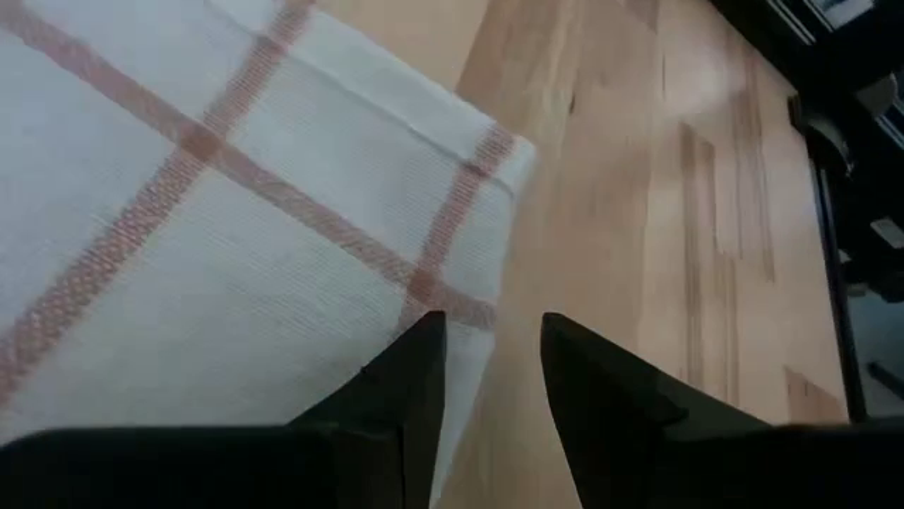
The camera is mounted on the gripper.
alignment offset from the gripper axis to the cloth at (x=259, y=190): left: 6 centimetres and up: 3 centimetres
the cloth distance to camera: 11 centimetres
